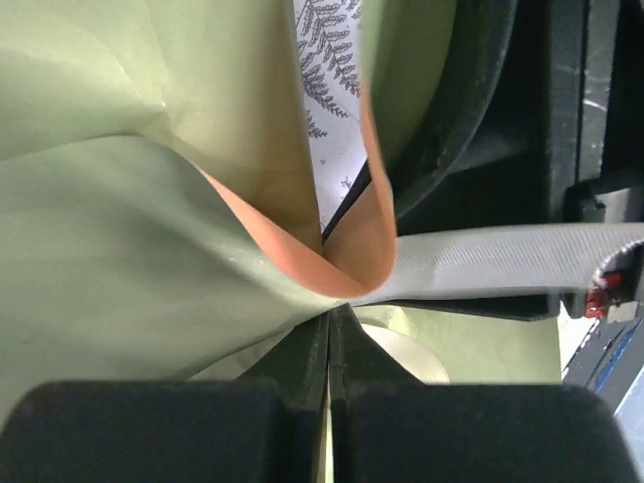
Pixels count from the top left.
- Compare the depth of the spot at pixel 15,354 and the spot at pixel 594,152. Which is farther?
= spot at pixel 15,354
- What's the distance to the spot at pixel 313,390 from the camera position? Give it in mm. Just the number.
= 72
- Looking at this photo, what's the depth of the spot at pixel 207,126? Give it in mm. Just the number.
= 153
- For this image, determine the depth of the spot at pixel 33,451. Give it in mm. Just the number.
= 31
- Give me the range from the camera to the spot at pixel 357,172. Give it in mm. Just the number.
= 196
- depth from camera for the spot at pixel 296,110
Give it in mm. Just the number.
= 161
